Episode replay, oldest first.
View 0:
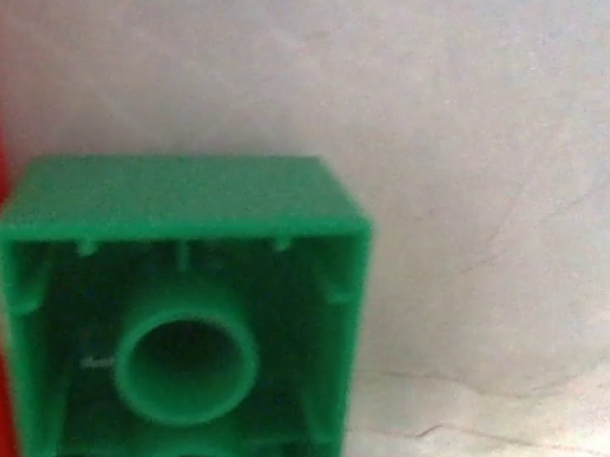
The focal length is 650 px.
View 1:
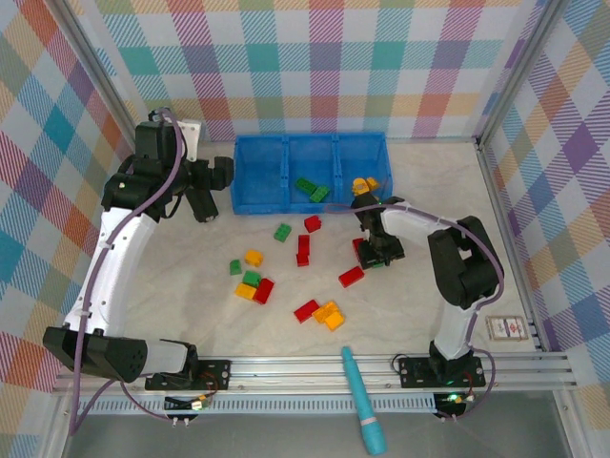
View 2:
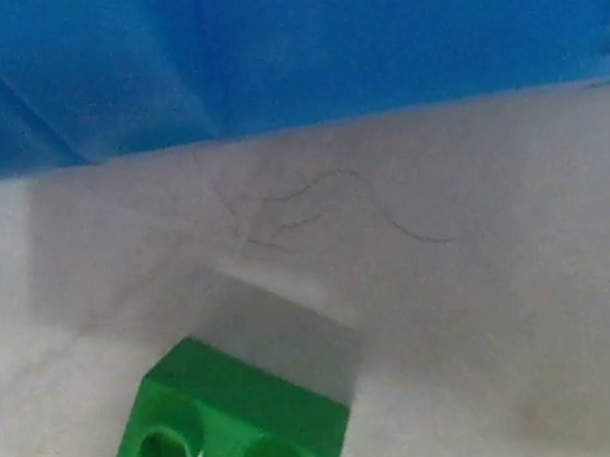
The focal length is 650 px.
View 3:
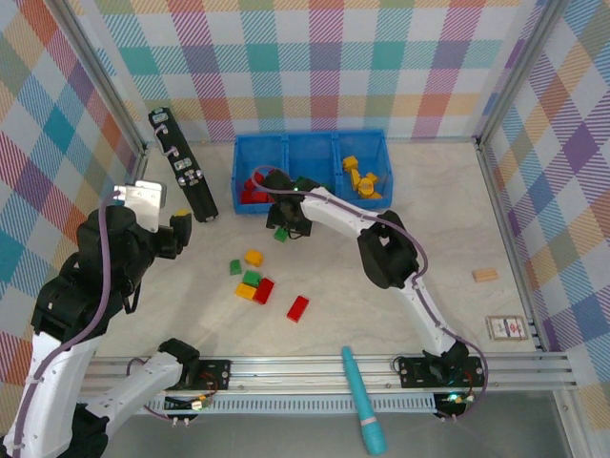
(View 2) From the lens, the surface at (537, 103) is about 98 millimetres away.
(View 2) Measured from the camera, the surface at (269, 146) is 105 millimetres away.
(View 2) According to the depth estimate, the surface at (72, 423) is 120 millimetres from the camera.
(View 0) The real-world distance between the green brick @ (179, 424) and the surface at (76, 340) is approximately 18 millimetres.
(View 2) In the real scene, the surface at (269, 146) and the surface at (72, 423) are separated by 65 millimetres, point to point.
